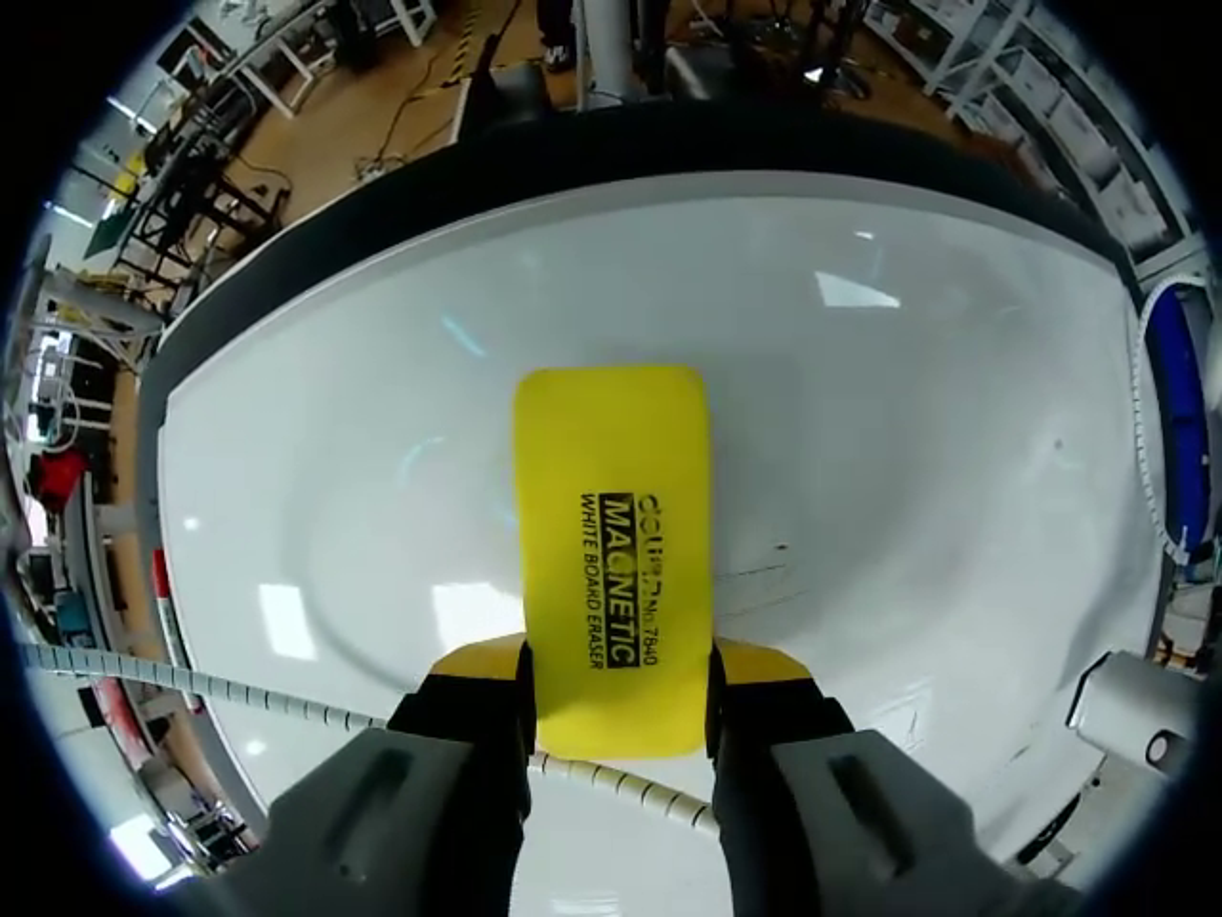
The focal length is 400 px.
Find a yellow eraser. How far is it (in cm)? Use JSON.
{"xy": [608, 440], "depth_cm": 9.2}
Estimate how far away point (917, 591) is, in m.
0.115
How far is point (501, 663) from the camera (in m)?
0.081
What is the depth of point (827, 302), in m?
0.122
